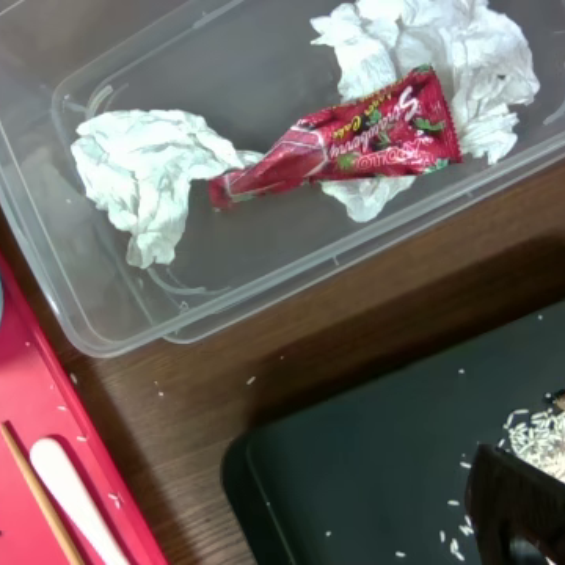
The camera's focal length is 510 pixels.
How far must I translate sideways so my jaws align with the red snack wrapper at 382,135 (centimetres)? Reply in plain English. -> 8.3 centimetres right to line up with the red snack wrapper at 382,135.
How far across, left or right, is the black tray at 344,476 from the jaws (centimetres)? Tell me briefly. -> 7.0 centimetres right or so.
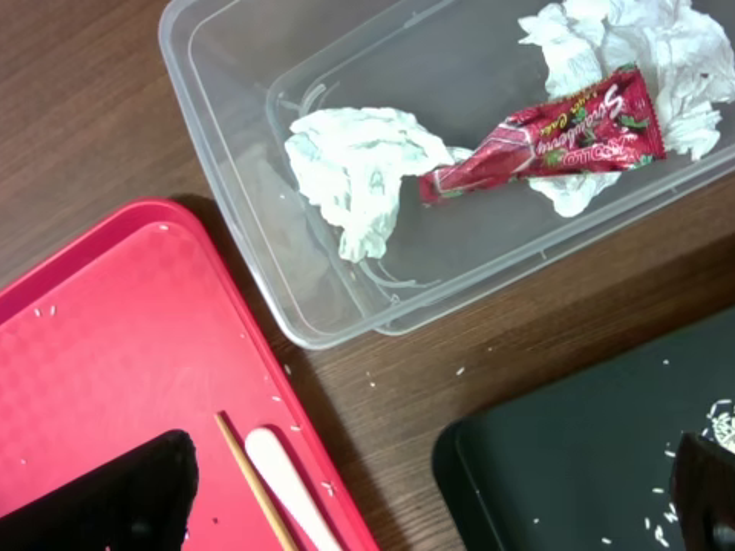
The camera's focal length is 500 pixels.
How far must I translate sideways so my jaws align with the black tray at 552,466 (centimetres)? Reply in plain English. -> 7.0 centimetres right to line up with the black tray at 552,466.
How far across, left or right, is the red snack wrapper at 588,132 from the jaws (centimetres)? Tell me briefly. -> 8.3 centimetres right or so.
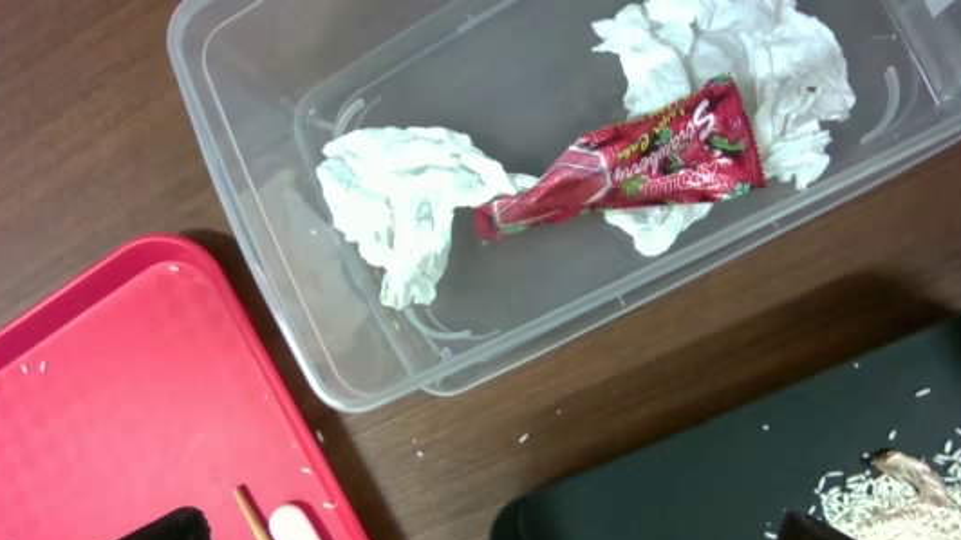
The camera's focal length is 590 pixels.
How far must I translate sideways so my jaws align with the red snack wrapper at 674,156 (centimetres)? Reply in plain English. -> 8.3 centimetres right to line up with the red snack wrapper at 674,156.
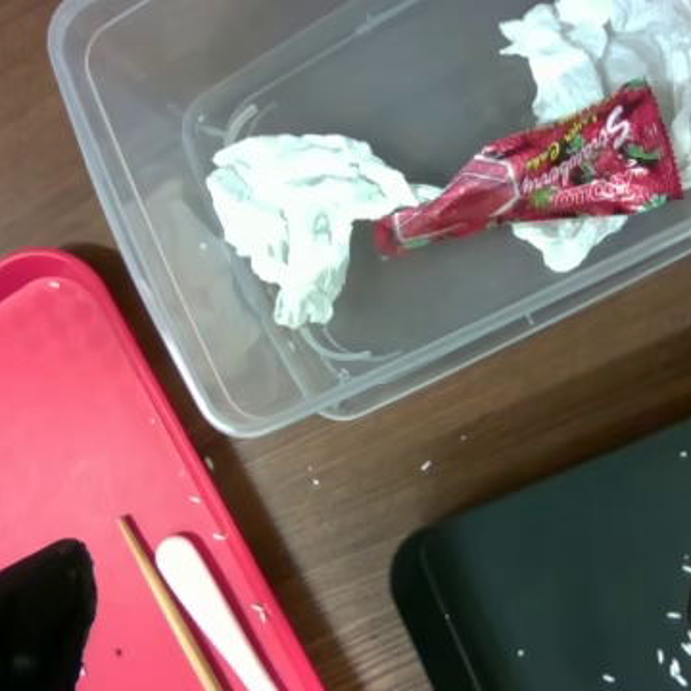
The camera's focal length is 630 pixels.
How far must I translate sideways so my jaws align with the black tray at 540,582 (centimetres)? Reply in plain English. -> 7.0 centimetres right to line up with the black tray at 540,582.
